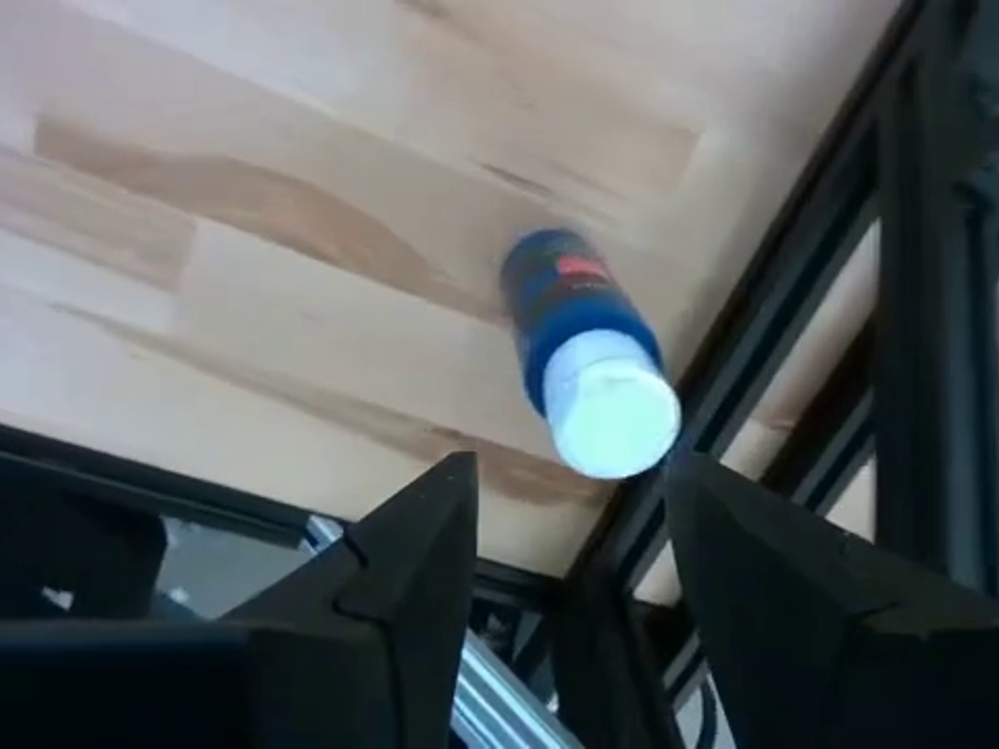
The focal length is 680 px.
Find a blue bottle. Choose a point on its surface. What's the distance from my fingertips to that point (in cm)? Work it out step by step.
Where the fingertips would meet: pixel (588, 483), depth ≈ 10.9 cm
Blue bottle: pixel (579, 344), depth ≈ 15.4 cm
Ahead = object depth − fingertip depth = 15.4 − 10.9 = 4.5 cm
Right of the fingertips ≈ 0.2 cm
Down from the fingertips ≈ -2.4 cm
Straight-line distance = √(ahead² + right² + down²) = √(4.5² + 0.2² + (-2.4)²) = 5.1 cm
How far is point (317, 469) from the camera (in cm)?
25.8
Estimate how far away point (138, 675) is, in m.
0.034
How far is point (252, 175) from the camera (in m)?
0.209
